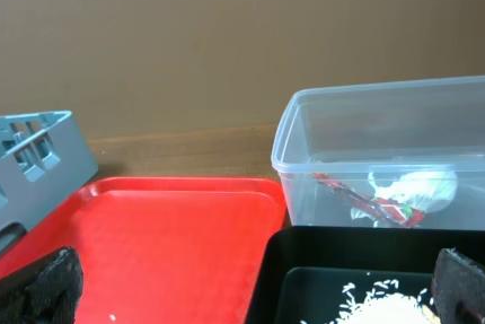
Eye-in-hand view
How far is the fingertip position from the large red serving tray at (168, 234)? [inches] 13.4in
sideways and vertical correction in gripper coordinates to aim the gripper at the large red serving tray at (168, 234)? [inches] left by 4.0in and down by 8.0in
